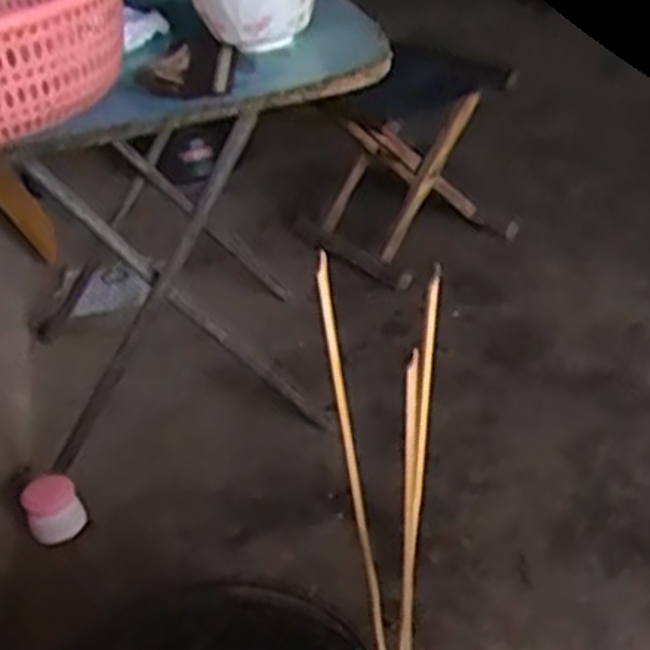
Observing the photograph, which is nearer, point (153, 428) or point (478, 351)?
point (153, 428)

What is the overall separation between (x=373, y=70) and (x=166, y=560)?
2.008ft

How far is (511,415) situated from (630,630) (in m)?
0.311

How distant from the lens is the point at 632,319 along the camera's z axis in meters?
1.302

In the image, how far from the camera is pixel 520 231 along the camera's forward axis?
1.568 m

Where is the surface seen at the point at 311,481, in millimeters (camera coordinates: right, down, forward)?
(-16, 184, 1106)

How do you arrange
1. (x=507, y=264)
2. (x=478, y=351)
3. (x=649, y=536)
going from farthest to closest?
1. (x=507, y=264)
2. (x=478, y=351)
3. (x=649, y=536)

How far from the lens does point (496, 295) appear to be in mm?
1389

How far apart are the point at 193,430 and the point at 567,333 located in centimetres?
53.1

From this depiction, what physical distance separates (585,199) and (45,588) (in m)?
1.098

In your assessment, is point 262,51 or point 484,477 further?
point 484,477

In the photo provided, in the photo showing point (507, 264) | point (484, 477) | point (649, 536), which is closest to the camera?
point (649, 536)

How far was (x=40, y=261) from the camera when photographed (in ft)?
6.111

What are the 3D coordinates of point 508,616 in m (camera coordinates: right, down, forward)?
(0.182, 0.290, 0.924)

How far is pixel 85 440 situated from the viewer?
1110 mm

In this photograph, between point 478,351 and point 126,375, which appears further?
point 478,351

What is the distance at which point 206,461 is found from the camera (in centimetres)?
115.9

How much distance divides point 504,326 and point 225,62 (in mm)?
567

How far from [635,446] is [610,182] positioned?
0.724 metres

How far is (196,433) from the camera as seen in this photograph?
115.6 centimetres

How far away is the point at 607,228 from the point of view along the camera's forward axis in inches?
60.98

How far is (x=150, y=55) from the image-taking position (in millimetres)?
1084

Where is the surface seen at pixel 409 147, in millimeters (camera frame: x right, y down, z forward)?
(136, -287, 1522)
